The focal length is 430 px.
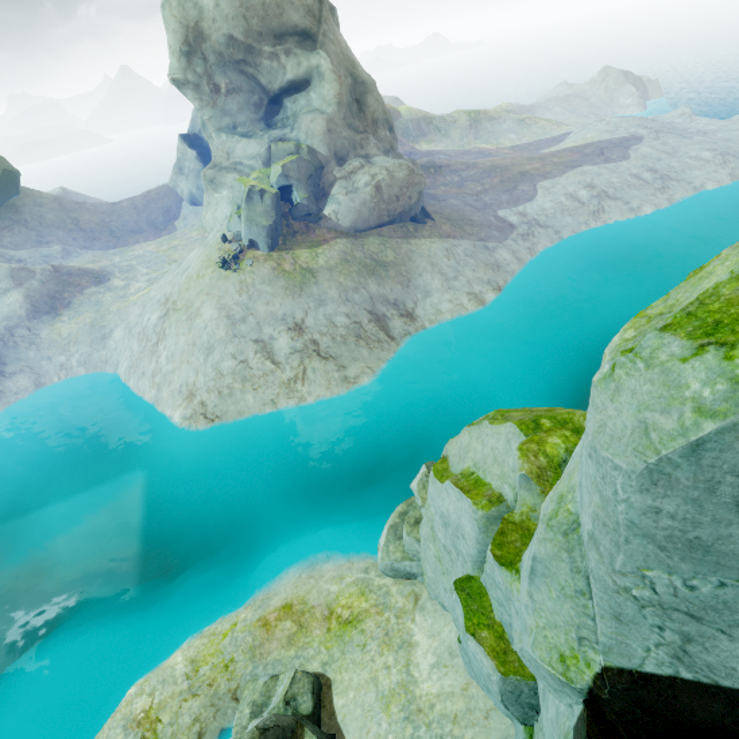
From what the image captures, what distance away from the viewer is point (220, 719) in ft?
46.1

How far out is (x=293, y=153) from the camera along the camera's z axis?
1229 inches

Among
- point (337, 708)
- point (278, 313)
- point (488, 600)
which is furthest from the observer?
point (278, 313)

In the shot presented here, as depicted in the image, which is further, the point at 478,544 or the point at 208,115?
the point at 208,115

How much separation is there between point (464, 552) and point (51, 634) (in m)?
21.7

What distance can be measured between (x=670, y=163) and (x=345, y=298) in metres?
37.8

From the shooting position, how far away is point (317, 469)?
995 inches

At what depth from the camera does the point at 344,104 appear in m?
32.9

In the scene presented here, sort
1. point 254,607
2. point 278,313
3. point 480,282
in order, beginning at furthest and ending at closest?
point 480,282 > point 278,313 > point 254,607

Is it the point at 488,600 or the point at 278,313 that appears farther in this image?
the point at 278,313

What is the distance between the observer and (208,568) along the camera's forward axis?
2198 centimetres

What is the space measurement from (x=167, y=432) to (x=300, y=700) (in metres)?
18.5

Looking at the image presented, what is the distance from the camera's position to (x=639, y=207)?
38.5 metres

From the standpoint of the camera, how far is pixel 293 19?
31.8 metres

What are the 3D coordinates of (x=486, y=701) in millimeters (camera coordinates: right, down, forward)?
(2930, 8318, 11068)

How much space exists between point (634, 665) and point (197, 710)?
15347 millimetres

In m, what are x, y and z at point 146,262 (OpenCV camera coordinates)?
(-23.89, -11.54, 46.10)

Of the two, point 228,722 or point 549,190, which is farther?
point 549,190

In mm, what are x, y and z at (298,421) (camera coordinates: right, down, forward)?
(-4212, 3062, 25890)

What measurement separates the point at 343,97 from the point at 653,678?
124 feet

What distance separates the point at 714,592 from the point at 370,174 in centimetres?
3324

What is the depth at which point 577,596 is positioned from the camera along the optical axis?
15.1 feet

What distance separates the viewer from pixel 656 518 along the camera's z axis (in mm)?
2788
